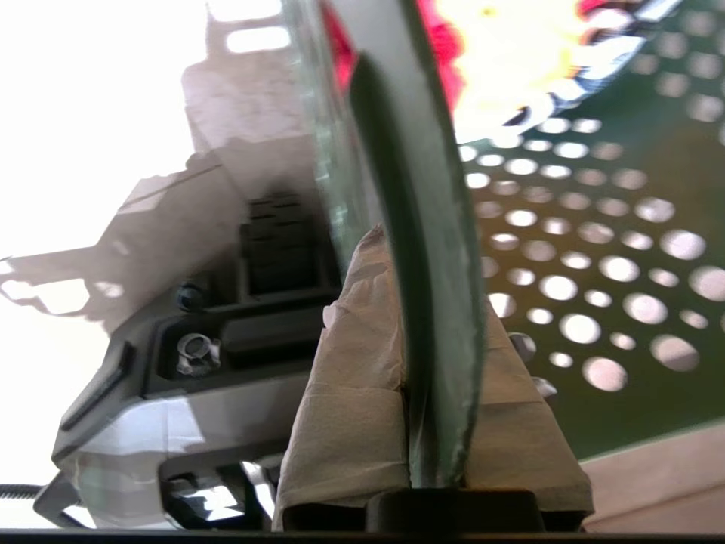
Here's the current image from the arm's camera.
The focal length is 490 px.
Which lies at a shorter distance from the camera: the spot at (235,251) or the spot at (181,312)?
spot at (181,312)
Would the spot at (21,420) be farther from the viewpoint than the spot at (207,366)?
Yes.
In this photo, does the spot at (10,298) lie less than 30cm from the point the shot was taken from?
No.
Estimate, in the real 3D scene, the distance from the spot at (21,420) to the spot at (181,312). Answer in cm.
51.8
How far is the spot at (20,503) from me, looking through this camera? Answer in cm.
86.4
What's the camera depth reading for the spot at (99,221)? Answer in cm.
53.7
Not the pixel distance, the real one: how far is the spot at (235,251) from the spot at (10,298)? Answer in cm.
27.4
